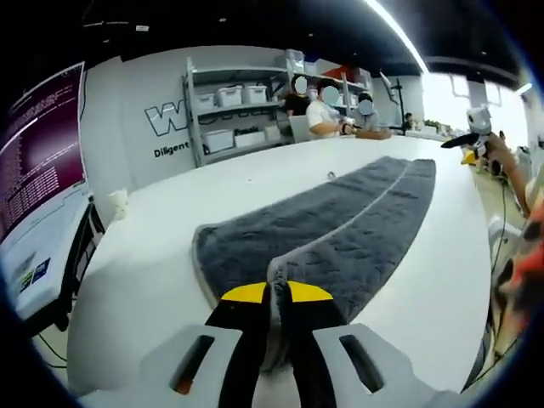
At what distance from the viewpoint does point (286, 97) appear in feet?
7.10

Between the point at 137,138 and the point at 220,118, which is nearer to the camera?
the point at 137,138

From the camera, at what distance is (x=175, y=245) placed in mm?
261

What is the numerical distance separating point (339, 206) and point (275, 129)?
266.1 centimetres

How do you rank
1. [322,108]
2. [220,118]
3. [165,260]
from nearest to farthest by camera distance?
[165,260]
[322,108]
[220,118]

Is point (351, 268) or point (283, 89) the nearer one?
point (351, 268)

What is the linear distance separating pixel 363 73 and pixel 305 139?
4.04m

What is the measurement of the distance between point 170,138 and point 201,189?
2.23 metres

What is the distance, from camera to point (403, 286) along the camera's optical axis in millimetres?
132

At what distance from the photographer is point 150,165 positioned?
204.5cm

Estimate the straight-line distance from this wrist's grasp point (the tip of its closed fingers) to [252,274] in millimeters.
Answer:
67

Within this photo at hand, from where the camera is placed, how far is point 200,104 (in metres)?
1.87

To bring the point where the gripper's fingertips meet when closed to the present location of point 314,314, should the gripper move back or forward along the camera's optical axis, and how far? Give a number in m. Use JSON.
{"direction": "back", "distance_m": 0.049}

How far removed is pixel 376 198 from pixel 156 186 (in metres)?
0.89

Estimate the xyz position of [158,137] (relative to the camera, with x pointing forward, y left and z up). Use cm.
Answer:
(202.4, 165.0, 94.3)

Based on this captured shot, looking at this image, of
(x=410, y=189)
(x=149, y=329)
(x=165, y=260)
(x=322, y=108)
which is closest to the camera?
(x=149, y=329)

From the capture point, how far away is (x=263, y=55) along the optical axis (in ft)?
8.06

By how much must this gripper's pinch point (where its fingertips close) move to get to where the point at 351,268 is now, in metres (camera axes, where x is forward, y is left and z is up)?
(0.044, -0.082, -0.016)

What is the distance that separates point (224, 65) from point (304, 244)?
10.305 feet

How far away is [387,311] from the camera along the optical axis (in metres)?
0.12

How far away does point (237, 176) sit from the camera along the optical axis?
614 mm

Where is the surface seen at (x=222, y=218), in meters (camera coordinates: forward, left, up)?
(0.330, 0.101, -0.026)

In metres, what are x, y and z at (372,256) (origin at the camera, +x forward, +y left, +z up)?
(0.176, -0.109, -0.058)

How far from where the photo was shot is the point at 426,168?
0.42 m

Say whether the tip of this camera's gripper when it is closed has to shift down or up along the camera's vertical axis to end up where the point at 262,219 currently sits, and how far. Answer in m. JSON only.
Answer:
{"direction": "up", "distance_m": 0.026}

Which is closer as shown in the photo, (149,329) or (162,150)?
(149,329)

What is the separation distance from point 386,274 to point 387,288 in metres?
0.01
